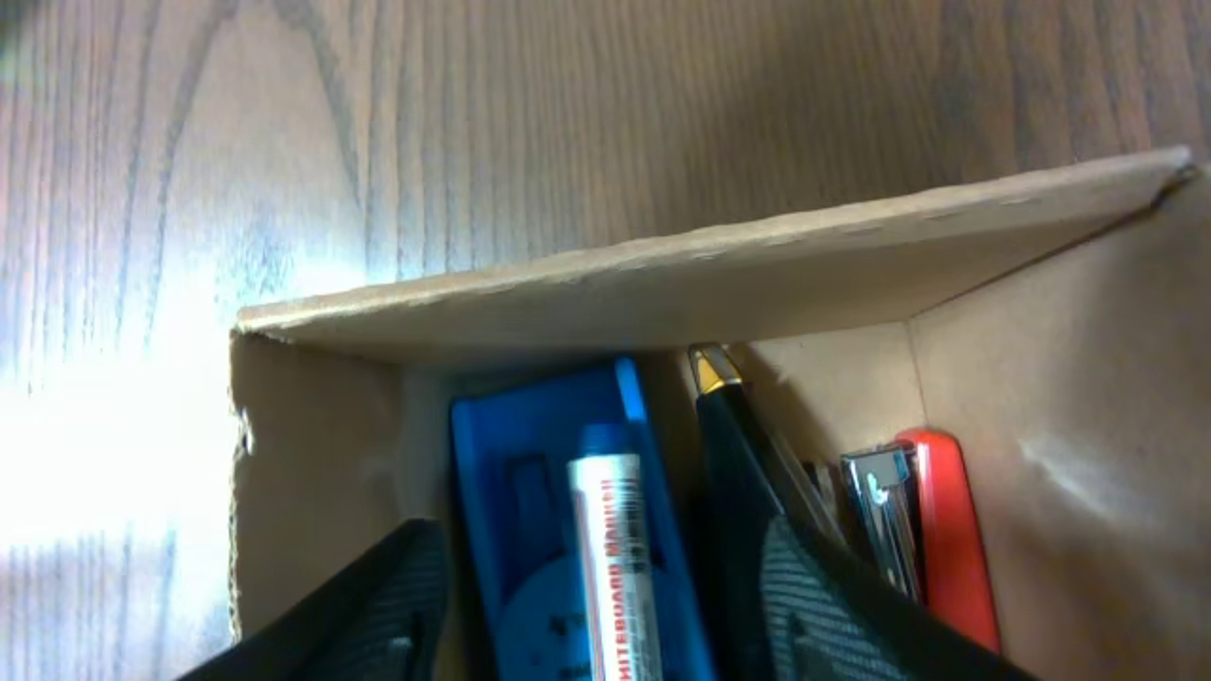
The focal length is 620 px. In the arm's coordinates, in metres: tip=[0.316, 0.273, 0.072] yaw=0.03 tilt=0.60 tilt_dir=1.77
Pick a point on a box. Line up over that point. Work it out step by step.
Box: at (986, 311)
Going straight down, the gripper lands at: (621, 523)
Gap right in the image ~ 0.079 m
Gap up in the image ~ 0.047 m
Image right, in the arm's axes = (cos(yaw), sin(yaw)) = (cos(0.03), sin(0.03)) = (1.000, 0.030)
Image up, in the arm's axes = (-sin(yaw), cos(yaw)) = (-0.030, 1.000)
Move = gap right * image right + gap up * image up = 0.079 * (1.000, 0.030) + 0.047 * (-0.030, 1.000) = (0.078, 0.049) m
Goal = tip + move = (0.316, 0.273) + (0.078, 0.049) = (0.394, 0.322) m
Distance to move = sqrt(0.078**2 + 0.049**2) = 0.092 m
Already lined up (within 0.02 m)? 0.092 >= 0.02, so no
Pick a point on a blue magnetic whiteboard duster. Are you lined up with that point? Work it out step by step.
Blue magnetic whiteboard duster: at (519, 426)
Going straight down, the gripper lands at: (621, 523)
Gap right in the image ~ -0.029 m
Gap up in the image ~ 0.022 m
Image right, in the arm's axes = (cos(yaw), sin(yaw)) = (cos(0.03), sin(0.03)) = (1.000, 0.030)
Image up, in the arm's axes = (-sin(yaw), cos(yaw)) = (-0.030, 1.000)
Move = gap right * image right + gap up * image up = -0.029 * (1.000, 0.030) + 0.022 * (-0.030, 1.000) = (-0.030, 0.021) m
Goal = tip + move = (0.316, 0.273) + (-0.030, 0.021) = (0.286, 0.294) m
Distance to move = sqrt((-0.030)**2 + 0.021**2) = 0.037 m
Lined up (within 0.02 m)? 0.037 >= 0.02, so no
